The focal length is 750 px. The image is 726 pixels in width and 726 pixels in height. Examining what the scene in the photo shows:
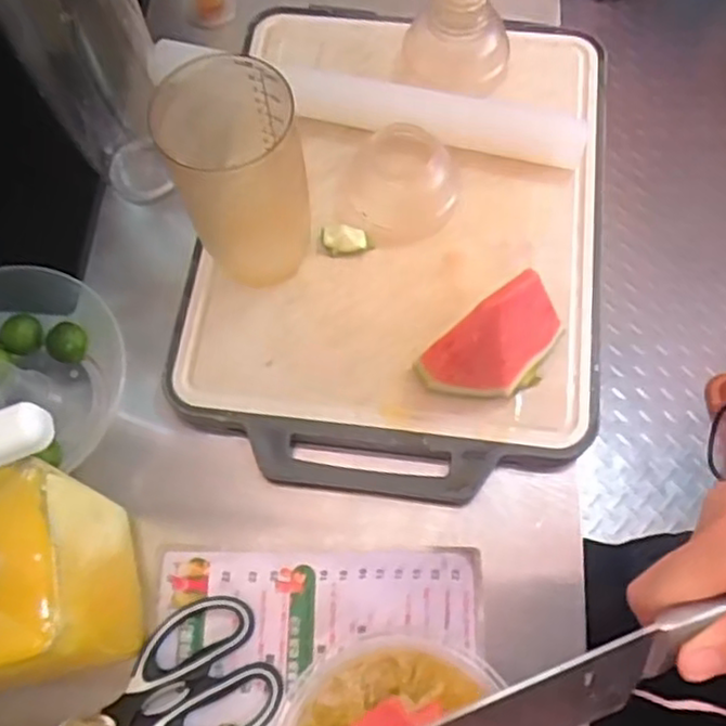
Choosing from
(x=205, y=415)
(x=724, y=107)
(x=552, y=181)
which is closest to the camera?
(x=205, y=415)

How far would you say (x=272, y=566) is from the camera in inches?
19.85

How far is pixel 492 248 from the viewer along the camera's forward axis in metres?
0.57

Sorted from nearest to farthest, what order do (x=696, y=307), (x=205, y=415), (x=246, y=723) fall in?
1. (x=246, y=723)
2. (x=205, y=415)
3. (x=696, y=307)

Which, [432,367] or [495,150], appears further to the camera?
[495,150]

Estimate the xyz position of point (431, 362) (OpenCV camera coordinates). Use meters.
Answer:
(0.046, 0.000, 0.497)

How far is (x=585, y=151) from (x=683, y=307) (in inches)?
37.58

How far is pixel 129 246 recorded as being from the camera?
734 mm

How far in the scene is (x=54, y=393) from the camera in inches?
21.51

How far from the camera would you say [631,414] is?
133.4 centimetres

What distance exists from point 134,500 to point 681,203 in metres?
1.37

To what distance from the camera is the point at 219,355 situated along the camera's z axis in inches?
21.18

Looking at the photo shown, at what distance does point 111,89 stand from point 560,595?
1.514 ft

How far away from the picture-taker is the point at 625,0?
1.72 metres

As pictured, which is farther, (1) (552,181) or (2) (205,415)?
(1) (552,181)

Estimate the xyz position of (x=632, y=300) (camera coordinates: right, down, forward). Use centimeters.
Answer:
(51.3, -11.9, 143.0)

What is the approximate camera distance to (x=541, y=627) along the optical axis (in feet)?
1.59

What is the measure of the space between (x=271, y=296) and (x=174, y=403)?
0.11 m

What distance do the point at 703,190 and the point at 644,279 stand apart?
28.0 cm

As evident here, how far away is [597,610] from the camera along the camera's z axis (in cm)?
80.9

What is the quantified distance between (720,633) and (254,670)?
0.30 metres

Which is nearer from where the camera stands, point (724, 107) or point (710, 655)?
point (710, 655)

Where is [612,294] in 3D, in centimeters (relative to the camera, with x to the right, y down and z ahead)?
(47.7, -13.1, 143.5)
